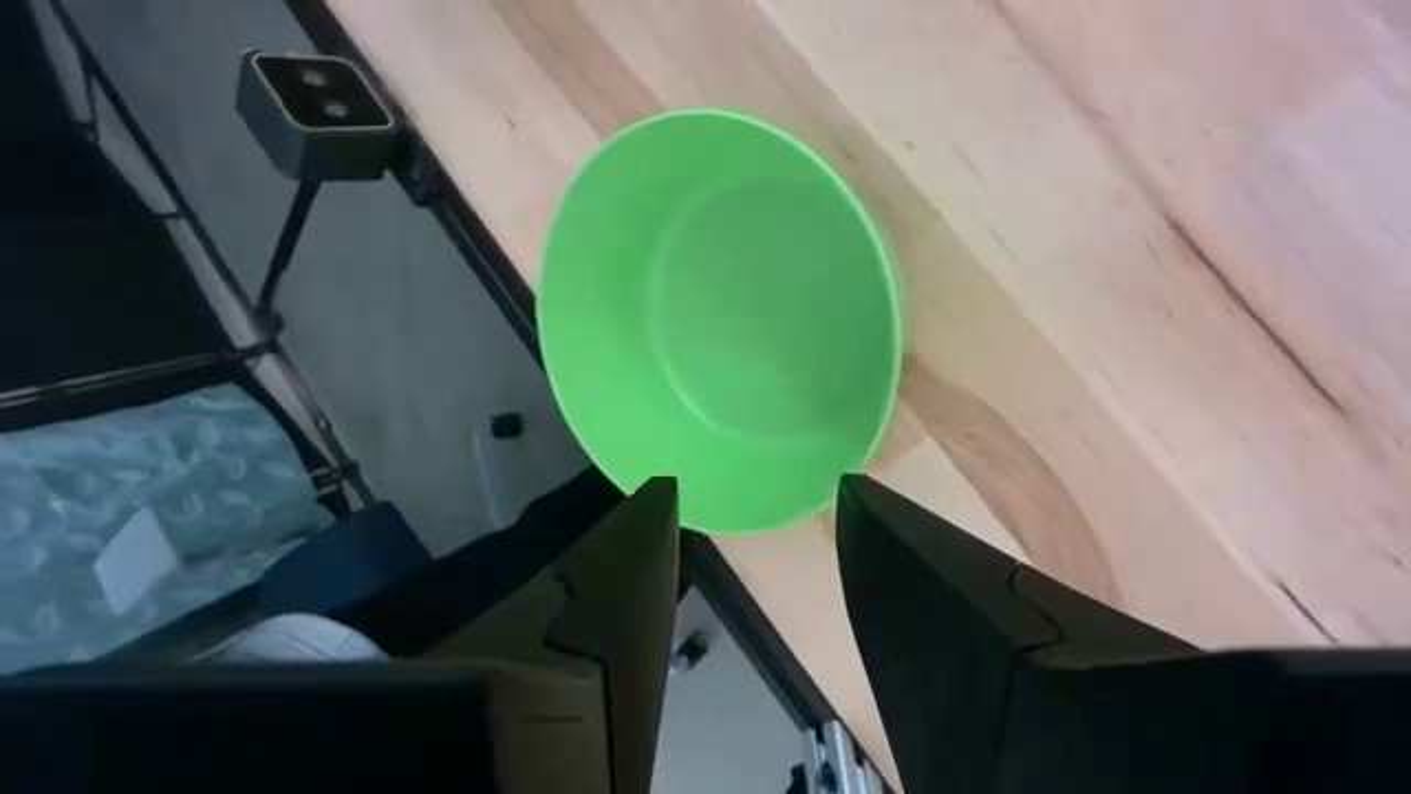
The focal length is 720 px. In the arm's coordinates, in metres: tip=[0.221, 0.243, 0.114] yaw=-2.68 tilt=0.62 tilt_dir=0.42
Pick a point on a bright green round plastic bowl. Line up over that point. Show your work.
Bright green round plastic bowl: pixel (722, 320)
Going straight down, the gripper lands at: (993, 344)
Offset right in the image ≈ -0.089 m
Offset up in the image ≈ -0.005 m (as if seen from straight overhead; perspective puts the point's pixel above the landing spot)
Image right, in the arm's axes = (cos(yaw), sin(yaw)) = (cos(-2.68), sin(-2.68)) = (-0.895, -0.445)
Image up, in the arm's axes = (-sin(yaw), cos(yaw)) = (0.445, -0.895)
Move = offset right × image right + offset up × image up = -0.089 × (-0.895, -0.445) + (-0.005) × (0.445, -0.895) = (0.077, 0.044) m
Target = tip + move = (0.221, 0.243) + (0.077, 0.044) = (0.298, 0.287) m
Distance to move = √(0.077² + 0.044²) = 0.089 m
Lined up before the move (within 0.02 m)? 0.089 ≥ 0.02, so no
